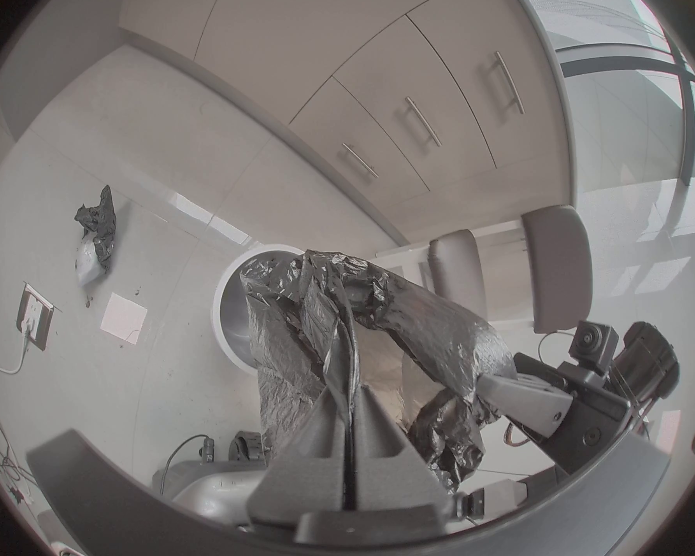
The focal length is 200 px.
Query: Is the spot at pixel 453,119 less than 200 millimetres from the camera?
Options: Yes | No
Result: No
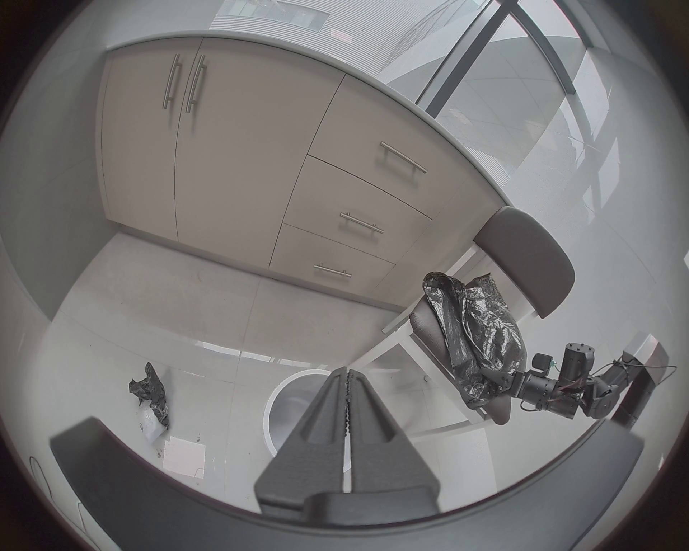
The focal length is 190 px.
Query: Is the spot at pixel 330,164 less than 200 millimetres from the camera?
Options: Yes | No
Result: No
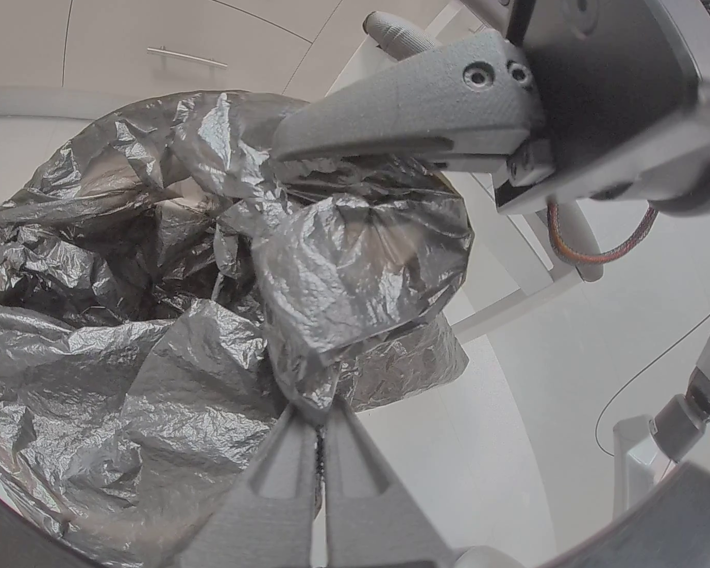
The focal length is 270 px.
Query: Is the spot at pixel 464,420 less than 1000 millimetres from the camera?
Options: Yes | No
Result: Yes
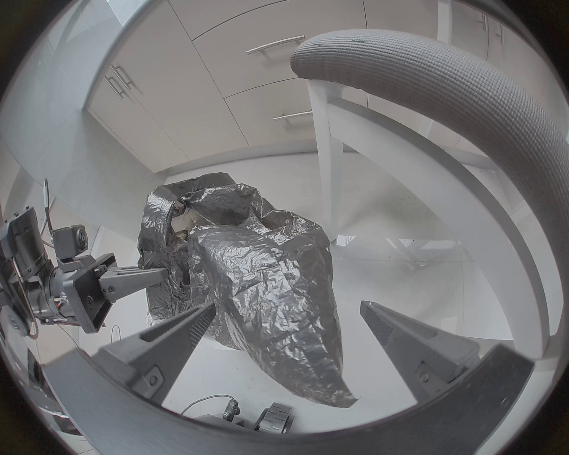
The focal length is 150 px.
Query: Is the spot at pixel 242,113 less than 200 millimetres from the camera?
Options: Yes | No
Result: No
